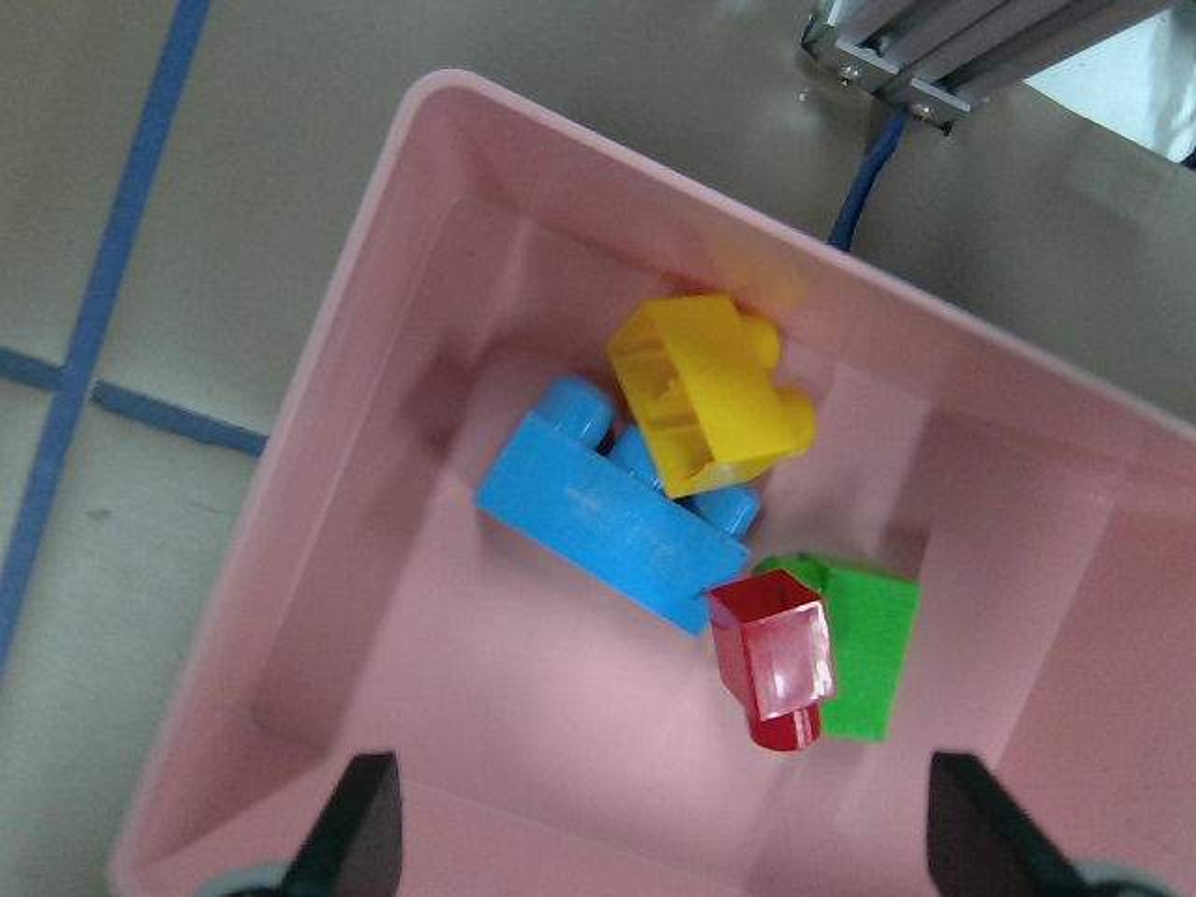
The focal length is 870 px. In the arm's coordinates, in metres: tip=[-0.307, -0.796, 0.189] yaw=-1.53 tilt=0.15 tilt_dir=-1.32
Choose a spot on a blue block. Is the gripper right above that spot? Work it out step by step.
Blue block: at (595, 509)
Spot straight below the gripper: (573, 562)
Offset right in the picture ≈ 0.005 m
Offset up in the picture ≈ 0.026 m
Picture right, in the arm's axes = (cos(yaw), sin(yaw)) = (cos(-1.53), sin(-1.53)) = (0.041, -0.999)
Picture up, in the arm's axes = (-sin(yaw), cos(yaw)) = (0.999, 0.041)
Move = offset right × picture right + offset up × picture up = 0.005 × (0.041, -0.999) + 0.026 × (0.999, 0.041) = (0.026, -0.004) m
New position = tip + move = (-0.307, -0.796) + (0.026, -0.004) = (-0.281, -0.800) m
Distance to move = √(0.026² + (-0.004)²) = 0.026 m
Lined up (within 0.02 m)? 0.026 ≥ 0.02, so no
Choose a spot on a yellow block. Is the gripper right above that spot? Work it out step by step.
Yellow block: at (692, 359)
Spot straight below the gripper: (573, 562)
Offset right in the picture ≈ 0.037 m
Offset up in the picture ≈ 0.077 m
Picture right, in the arm's axes = (cos(yaw), sin(yaw)) = (cos(-1.53), sin(-1.53)) = (0.041, -0.999)
Picture up, in the arm's axes = (-sin(yaw), cos(yaw)) = (0.999, 0.041)
Move = offset right × picture right + offset up × picture up = 0.037 × (0.041, -0.999) + 0.077 × (0.999, 0.041) = (0.078, -0.034) m
New position = tip + move = (-0.307, -0.796) + (0.078, -0.034) = (-0.229, -0.830) m
Distance to move = √(0.078² + (-0.034)²) = 0.085 m
Lined up (within 0.02 m)? 0.085 ≥ 0.02, so no
